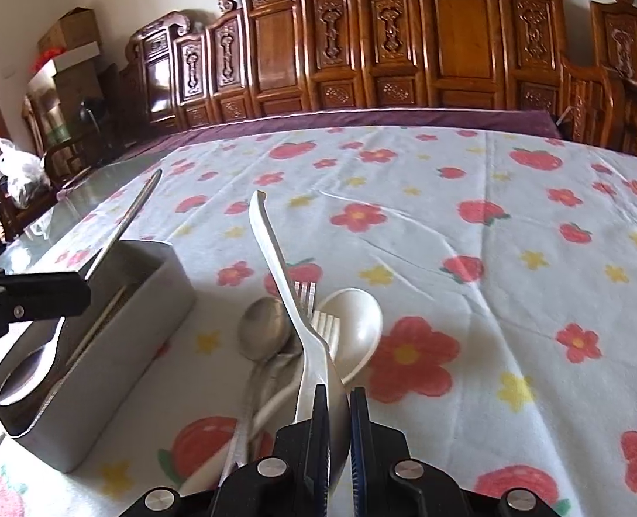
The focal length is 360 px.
Along the camera's viewing axis, pixel (231, 464) is 16.8 cm out.
In camera coordinates, pixel (630, 408) has a depth of 14.4 cm.
The depth of pixel (49, 206) is 152.4 cm.
The straight-line distance between pixel (231, 464) and pixel (533, 271) is 26.3 cm.
From the viewpoint of this photo, pixel (516, 284) is 25.1 cm away.
